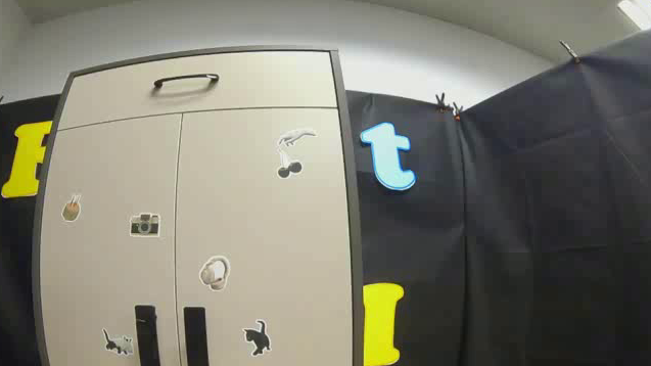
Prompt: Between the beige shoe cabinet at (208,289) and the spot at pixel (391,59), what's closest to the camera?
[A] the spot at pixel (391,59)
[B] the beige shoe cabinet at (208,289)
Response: B

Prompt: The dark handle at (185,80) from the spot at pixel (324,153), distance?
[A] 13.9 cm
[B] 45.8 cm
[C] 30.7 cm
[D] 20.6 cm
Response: C

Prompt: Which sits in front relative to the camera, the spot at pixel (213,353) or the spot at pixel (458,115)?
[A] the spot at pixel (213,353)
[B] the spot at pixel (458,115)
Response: A

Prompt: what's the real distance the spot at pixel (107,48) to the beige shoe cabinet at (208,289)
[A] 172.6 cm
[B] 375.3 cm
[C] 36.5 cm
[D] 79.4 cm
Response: A

